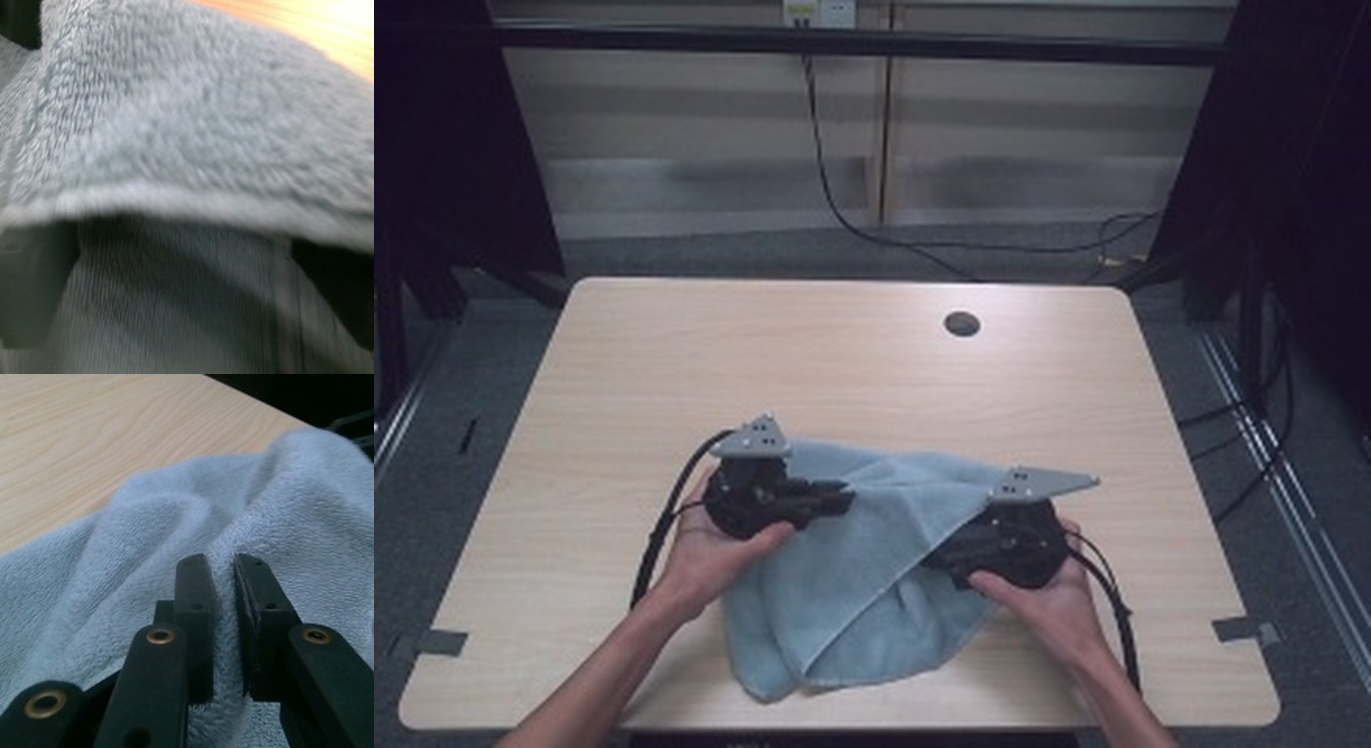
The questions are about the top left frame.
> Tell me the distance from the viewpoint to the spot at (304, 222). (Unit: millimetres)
about 86mm
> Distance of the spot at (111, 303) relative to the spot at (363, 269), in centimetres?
about 9.3cm
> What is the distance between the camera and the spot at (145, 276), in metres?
about 0.143m
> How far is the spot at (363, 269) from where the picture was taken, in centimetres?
about 8.2cm
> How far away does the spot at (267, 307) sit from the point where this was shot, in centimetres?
about 12.6cm
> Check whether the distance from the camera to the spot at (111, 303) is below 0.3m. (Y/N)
Y
